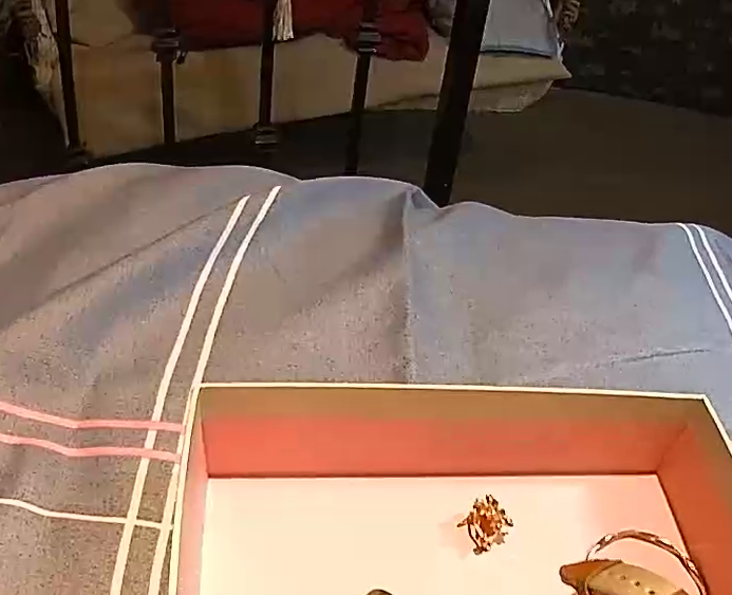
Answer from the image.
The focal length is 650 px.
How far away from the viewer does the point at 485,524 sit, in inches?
about 8.8 inches
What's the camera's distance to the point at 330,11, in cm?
about 119.3 centimeters
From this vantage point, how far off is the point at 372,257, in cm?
about 34.8 centimeters
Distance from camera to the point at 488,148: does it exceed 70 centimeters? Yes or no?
yes
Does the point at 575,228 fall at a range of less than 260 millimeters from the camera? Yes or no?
no
